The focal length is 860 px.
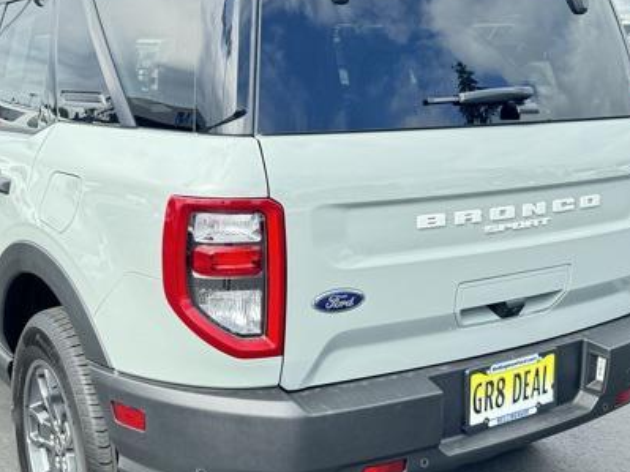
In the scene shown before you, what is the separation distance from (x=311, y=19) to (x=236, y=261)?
2.17 ft

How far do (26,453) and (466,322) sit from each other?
1530 mm

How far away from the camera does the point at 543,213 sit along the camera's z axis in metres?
2.54

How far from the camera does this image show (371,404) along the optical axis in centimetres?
216

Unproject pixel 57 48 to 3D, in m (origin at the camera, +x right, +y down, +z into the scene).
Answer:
(-0.84, -0.61, 2.77)

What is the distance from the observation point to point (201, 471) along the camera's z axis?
213 cm

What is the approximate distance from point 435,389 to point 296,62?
3.03 ft

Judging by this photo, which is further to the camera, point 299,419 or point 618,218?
point 618,218

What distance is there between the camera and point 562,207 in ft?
8.51

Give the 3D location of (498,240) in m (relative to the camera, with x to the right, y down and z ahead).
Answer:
(0.51, 0.01, 2.44)

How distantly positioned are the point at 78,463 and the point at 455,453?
3.49ft

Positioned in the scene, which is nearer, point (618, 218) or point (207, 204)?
point (207, 204)

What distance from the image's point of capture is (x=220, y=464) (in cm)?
211

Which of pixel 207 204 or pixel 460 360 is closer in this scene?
pixel 207 204

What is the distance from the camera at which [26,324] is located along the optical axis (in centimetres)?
290

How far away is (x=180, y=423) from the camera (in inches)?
83.3

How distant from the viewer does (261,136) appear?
6.83 feet

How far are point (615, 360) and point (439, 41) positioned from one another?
3.63ft

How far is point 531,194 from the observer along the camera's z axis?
251cm

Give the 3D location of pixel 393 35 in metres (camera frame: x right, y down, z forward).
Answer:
(0.22, -0.55, 2.36)

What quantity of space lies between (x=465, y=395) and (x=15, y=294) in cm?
156
